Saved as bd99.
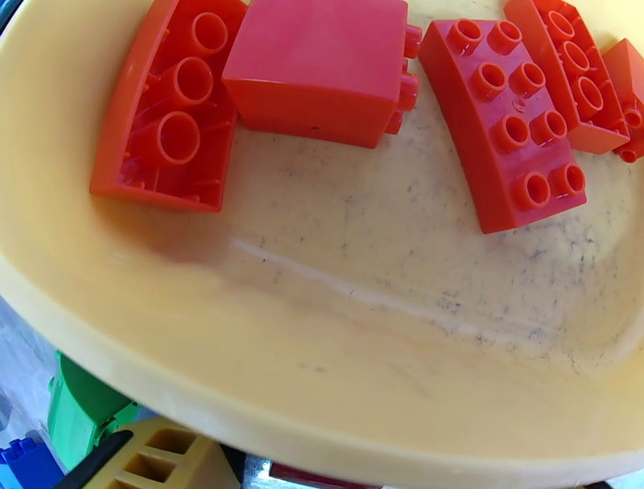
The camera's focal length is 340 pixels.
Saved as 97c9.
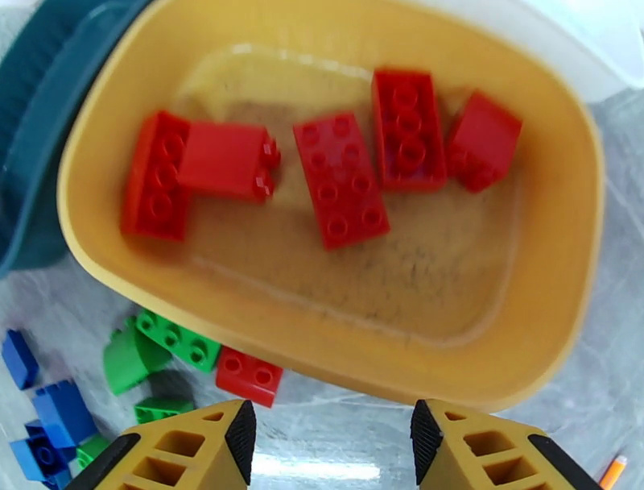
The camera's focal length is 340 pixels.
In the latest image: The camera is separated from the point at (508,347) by 14.0 cm.
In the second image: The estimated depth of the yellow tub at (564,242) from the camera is 13.2 cm.
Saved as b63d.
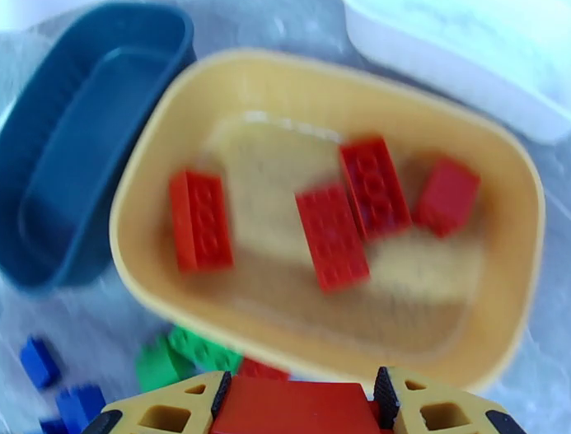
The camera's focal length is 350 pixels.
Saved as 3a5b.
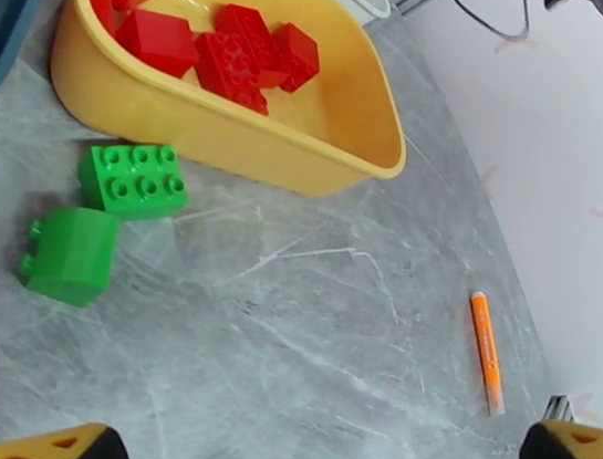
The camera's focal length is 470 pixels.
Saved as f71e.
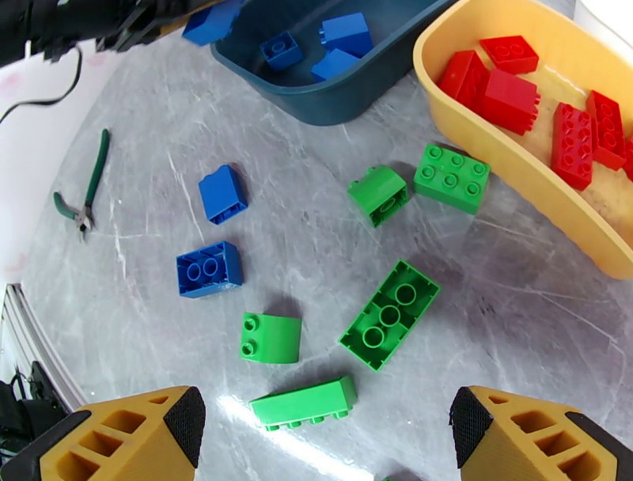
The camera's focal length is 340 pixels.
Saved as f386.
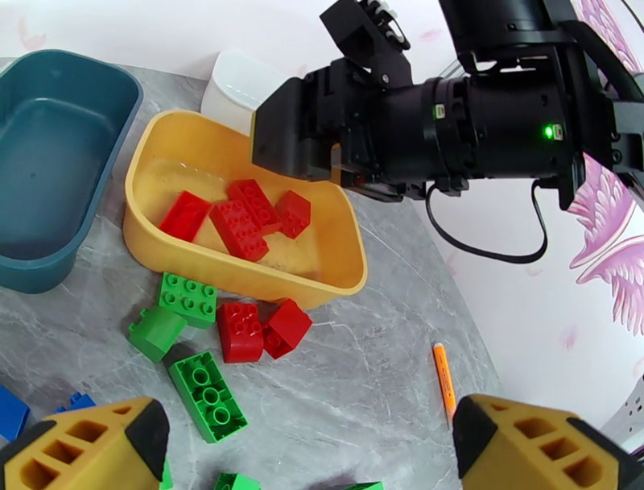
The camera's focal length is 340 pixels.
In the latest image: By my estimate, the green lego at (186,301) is 24.9 cm from the camera.
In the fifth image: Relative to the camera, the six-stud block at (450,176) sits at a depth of 20.6 cm.
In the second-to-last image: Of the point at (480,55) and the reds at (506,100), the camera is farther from the point at (480,55).
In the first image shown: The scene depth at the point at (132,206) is 7.6 cm.
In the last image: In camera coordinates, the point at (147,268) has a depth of 26.1 cm.
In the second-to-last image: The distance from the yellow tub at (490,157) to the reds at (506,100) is 4.9 cm.
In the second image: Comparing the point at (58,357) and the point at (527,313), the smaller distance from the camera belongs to the point at (527,313).
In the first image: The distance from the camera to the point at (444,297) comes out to 9.3 cm.
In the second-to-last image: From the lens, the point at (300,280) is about 23.8 cm away.
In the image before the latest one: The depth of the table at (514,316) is 19.2 cm.
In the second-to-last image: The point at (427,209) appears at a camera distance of 22.5 cm.
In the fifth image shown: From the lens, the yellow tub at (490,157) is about 19.2 cm away.
